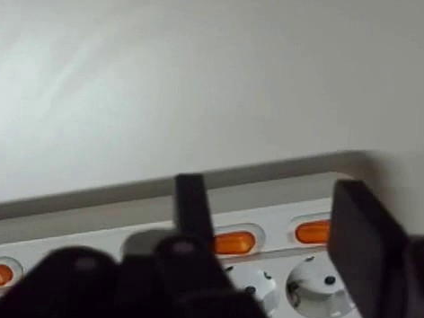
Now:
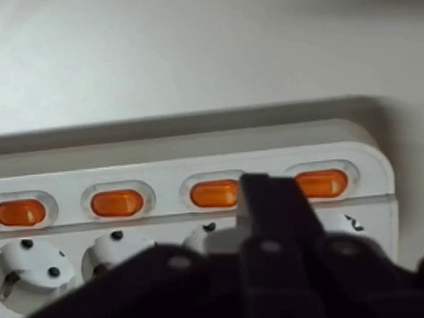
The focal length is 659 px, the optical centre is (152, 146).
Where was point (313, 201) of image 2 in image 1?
[311, 246]
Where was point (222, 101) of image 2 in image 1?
[234, 161]
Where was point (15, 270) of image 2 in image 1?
hidden
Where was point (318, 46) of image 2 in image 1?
[313, 112]
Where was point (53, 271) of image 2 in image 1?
hidden
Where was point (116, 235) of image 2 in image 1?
hidden
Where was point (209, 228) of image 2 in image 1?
[229, 270]
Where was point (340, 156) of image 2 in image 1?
hidden
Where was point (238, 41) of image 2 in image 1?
[245, 112]
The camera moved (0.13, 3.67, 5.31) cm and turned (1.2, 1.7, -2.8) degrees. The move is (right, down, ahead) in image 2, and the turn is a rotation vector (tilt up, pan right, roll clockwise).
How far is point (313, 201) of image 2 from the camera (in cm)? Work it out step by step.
Same point in image 1: (311, 246)
Lens distortion: small
Without the rotation = (311, 246) rotated by (-1.2, -1.7, 2.8) degrees = (286, 267)
Shift in y = 267 - 201 = 66 px
Pixels from centre = 267 - 146 = 121 px
Depth = (focal length · move down - pixels from centre · move ahead) / shift = (659 · 3.67 - 121 · 5.31) / 66 = (2418.53 - 642.51) / 66 = 1776.02 / 66 = 26.9 cm
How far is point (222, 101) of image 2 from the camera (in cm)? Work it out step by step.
Same point in image 1: (234, 161)
Lens distortion: small
Without the rotation = (234, 161) rotated by (-1.2, -1.7, 2.8) degrees = (213, 178)
Shift in y = 178 - 101 = 77 px
Pixels from centre = 178 - 146 = 32 px
Depth = (focal length · move down - pixels from centre · move ahead) / shift = (659 · 3.67 - 32 · 5.31) / 77 = (2418.53 - 169.92) / 77 = 2248.61 / 77 = 29.2 cm
